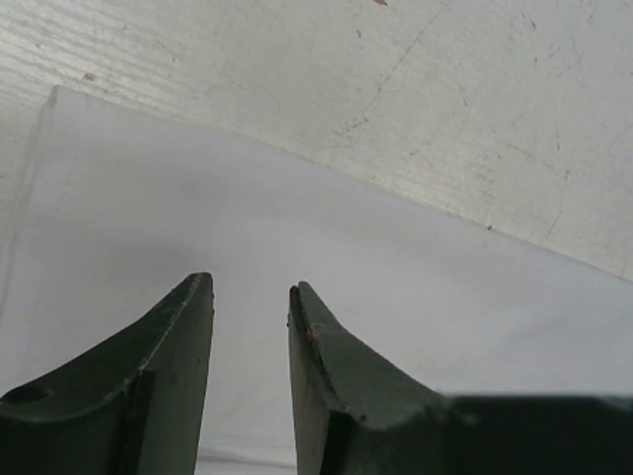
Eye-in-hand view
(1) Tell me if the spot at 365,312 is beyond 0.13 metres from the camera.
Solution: Yep.
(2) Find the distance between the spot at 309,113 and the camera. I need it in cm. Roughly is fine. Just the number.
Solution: 24
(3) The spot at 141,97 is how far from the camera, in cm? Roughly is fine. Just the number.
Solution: 21
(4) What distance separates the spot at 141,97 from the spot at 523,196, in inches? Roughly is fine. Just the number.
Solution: 8
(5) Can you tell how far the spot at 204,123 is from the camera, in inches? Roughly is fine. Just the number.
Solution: 9
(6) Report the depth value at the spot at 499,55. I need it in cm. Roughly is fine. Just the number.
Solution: 28
